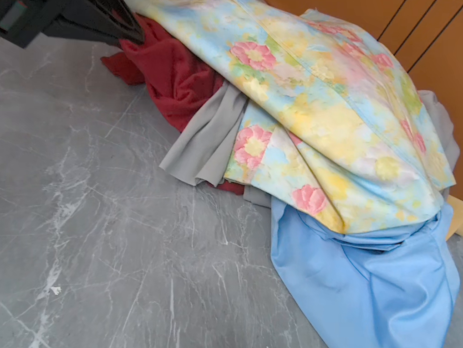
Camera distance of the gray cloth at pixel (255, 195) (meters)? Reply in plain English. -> 0.344 metres or so.
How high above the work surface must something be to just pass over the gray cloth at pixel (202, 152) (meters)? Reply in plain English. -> Its top is 0.068 metres up.
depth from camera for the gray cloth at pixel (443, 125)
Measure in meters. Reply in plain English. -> That's 0.422 metres.
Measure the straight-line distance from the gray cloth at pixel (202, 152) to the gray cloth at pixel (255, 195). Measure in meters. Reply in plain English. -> approx 0.074 metres
